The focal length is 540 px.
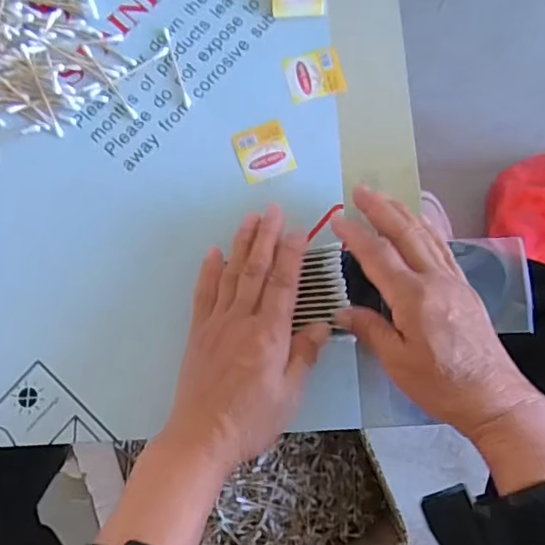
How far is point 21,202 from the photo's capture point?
421 mm

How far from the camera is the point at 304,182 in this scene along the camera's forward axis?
0.41 meters

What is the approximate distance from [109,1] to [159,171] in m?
0.15

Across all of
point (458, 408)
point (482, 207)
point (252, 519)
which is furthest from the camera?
point (482, 207)

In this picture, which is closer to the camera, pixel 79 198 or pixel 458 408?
pixel 458 408

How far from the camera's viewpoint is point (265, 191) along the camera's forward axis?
41.2 cm

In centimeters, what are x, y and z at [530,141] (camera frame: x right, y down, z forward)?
(40.6, -20.7, 85.1)

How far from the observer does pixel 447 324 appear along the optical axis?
0.30 metres

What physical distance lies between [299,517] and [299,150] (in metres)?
0.50

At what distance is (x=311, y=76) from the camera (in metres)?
0.42

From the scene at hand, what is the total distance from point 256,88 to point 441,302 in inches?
9.01

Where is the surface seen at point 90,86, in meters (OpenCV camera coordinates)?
(-0.145, -0.148, 0.431)

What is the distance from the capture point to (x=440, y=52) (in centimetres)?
92.4

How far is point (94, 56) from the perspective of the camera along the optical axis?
431 mm

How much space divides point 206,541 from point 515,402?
55.0 cm

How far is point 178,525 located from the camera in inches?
11.41

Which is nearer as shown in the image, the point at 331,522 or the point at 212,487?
the point at 212,487

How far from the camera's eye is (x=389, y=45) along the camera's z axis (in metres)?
0.43

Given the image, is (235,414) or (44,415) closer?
(235,414)

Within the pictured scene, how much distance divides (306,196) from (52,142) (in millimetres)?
205

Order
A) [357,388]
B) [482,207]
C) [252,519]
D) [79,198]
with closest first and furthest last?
[357,388]
[79,198]
[252,519]
[482,207]

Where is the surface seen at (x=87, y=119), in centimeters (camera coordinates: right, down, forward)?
(-14.6, -12.1, 42.7)

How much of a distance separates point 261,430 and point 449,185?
68.6 cm
